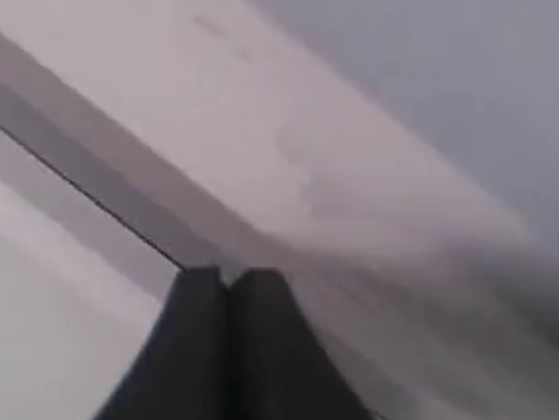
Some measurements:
[INFO] depth at the spot at pixel (287, 329): 10.1 cm
[INFO] camera range to the spot at pixel (247, 307): 10.7 cm
[INFO] the spot at pixel (56, 381) distance from viewpoint: 32.6 cm
